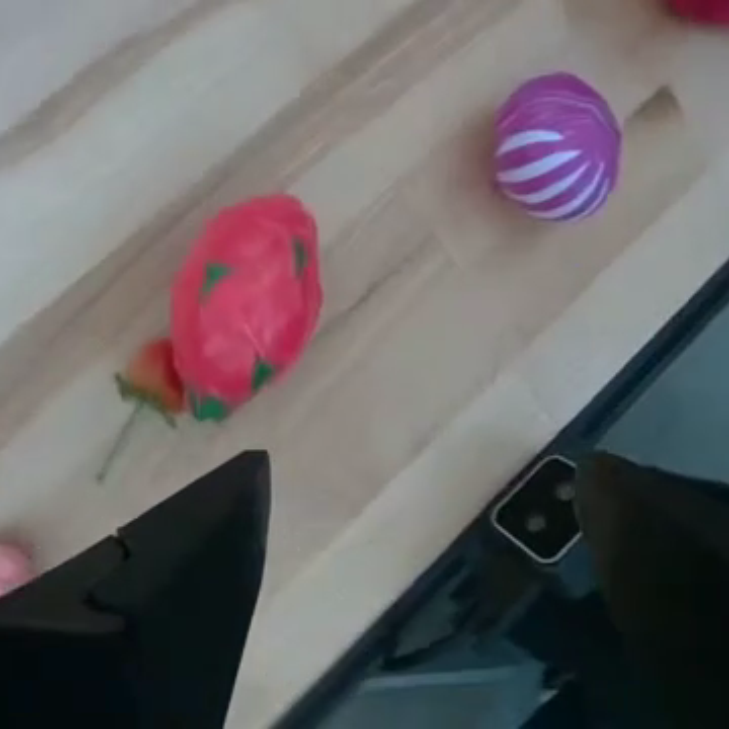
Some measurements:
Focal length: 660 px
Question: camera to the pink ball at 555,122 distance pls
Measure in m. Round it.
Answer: Along the camera's viewing axis, the pink ball at 555,122 is 0.23 m out.

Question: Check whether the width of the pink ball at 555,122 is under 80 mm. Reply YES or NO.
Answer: YES.

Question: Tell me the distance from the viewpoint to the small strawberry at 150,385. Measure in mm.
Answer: Seen from the camera, the small strawberry at 150,385 lies at a depth of 222 mm.

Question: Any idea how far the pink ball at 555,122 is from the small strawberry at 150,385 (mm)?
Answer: distance from the pink ball at 555,122 to the small strawberry at 150,385 is roughly 166 mm

